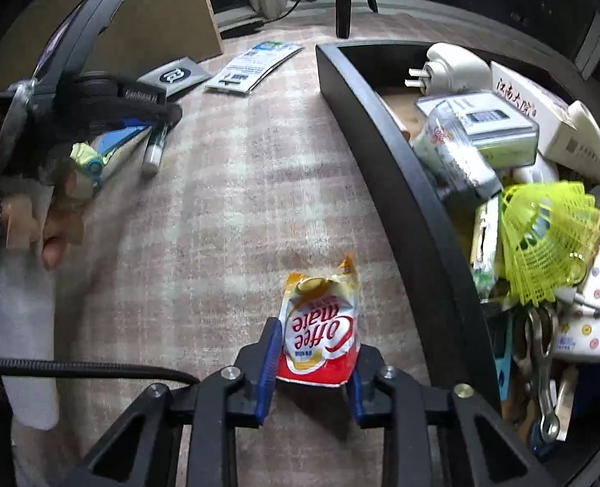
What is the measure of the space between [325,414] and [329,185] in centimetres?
12.6

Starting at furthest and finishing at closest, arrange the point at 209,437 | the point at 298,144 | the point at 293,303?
the point at 298,144 → the point at 293,303 → the point at 209,437

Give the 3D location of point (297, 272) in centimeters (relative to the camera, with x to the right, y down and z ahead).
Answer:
(-0.2, 1.5, 13.0)

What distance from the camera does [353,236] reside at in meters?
0.13

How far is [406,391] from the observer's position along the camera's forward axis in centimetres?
6.4

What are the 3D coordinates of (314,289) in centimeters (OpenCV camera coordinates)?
(0.6, 1.9, 10.5)

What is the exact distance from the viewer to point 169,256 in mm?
143

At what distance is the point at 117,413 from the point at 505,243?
0.24m

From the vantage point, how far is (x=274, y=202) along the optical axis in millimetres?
146

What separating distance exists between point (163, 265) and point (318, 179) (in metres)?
0.11

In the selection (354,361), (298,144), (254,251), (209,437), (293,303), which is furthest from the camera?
(298,144)

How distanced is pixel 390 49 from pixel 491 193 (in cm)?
14.1

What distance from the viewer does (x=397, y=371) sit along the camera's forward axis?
0.245 ft

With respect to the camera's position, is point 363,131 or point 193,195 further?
point 193,195

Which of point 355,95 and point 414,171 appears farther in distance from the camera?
point 355,95

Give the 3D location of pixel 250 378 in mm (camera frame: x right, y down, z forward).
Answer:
(-17, 45, 75)

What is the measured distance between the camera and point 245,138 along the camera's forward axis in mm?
168

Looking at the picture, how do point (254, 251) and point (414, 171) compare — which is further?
point (254, 251)

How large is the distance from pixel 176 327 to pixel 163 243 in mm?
55

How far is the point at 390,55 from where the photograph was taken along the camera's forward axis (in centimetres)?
14.6

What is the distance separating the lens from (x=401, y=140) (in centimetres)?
10.0

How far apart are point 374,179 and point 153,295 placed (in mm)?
146

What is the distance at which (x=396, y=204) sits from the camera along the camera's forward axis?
108mm
